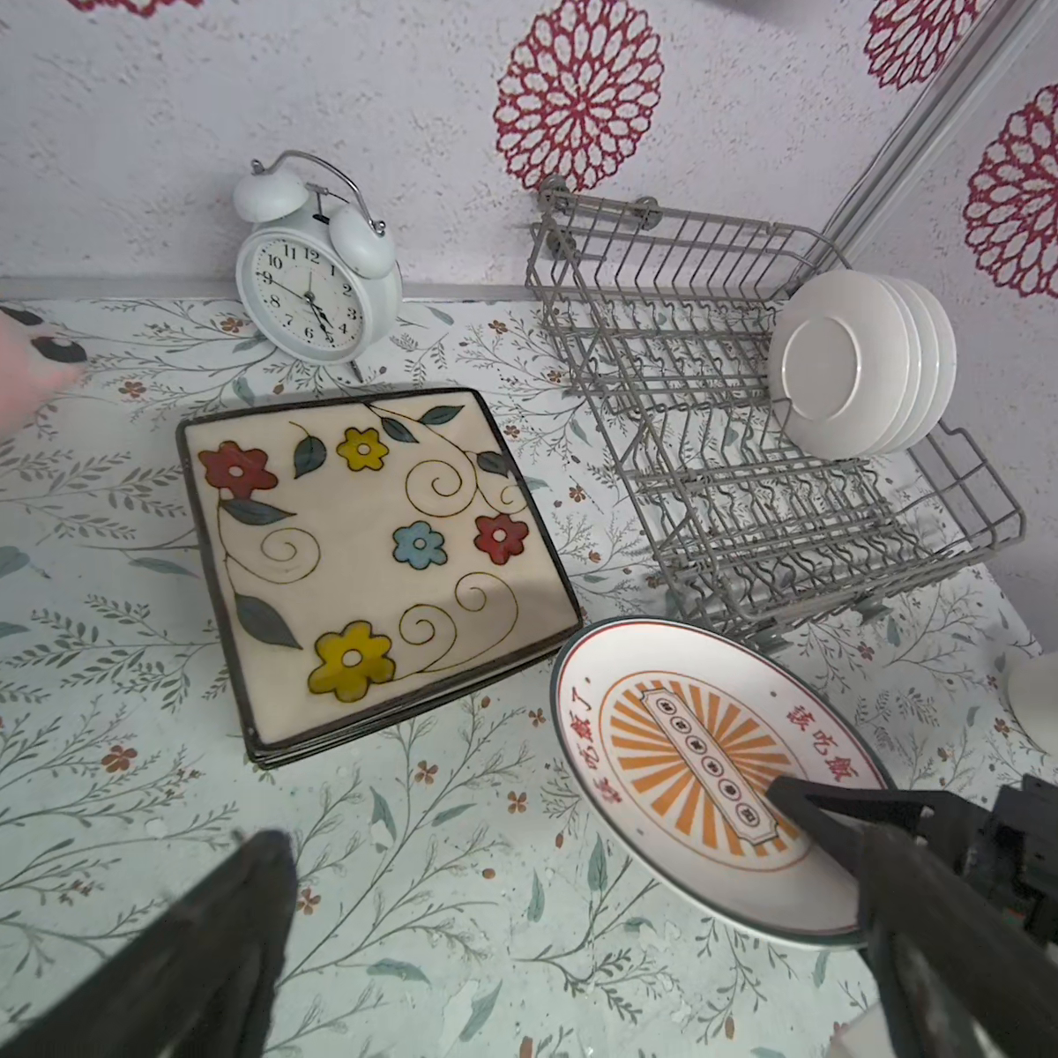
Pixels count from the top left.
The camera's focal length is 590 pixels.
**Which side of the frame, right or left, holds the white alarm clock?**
left

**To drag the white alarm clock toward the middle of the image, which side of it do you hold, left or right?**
right

